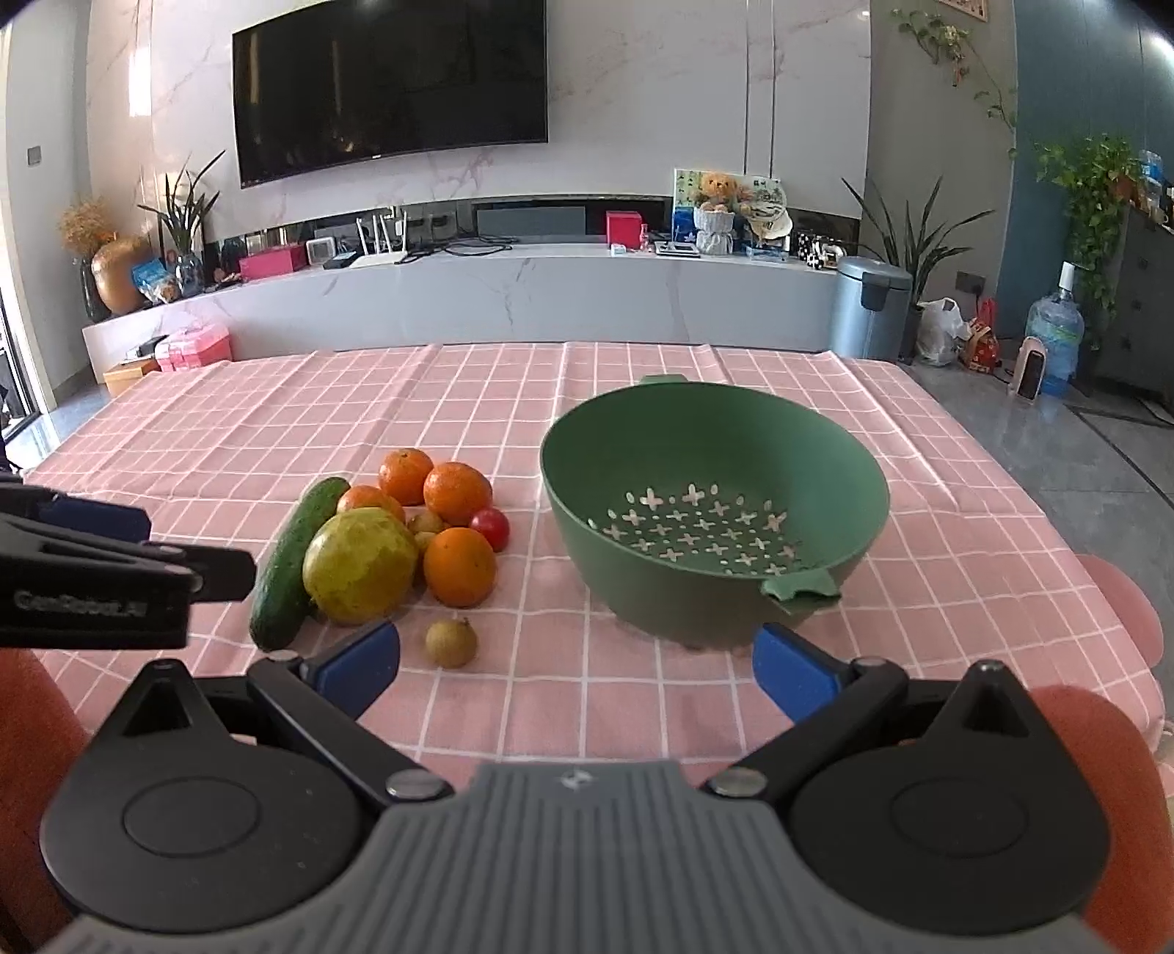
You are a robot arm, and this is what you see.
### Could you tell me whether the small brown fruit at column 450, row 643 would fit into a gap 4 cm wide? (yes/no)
yes

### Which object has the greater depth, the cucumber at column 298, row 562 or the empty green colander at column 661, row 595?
the cucumber

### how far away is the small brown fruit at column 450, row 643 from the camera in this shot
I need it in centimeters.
26.2 cm

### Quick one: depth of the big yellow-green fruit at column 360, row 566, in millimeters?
265 mm

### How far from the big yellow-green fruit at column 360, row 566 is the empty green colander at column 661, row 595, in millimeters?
151 mm

